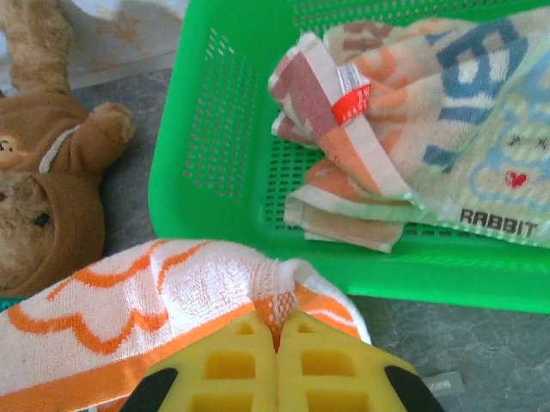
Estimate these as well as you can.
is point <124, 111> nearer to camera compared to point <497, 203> No
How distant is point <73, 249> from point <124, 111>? 14.2 cm
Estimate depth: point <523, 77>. 19.4 cm
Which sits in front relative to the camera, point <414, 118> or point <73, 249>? Point <414, 118>
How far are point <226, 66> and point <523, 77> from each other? 20.8 cm
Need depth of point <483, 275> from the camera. 15.3 cm
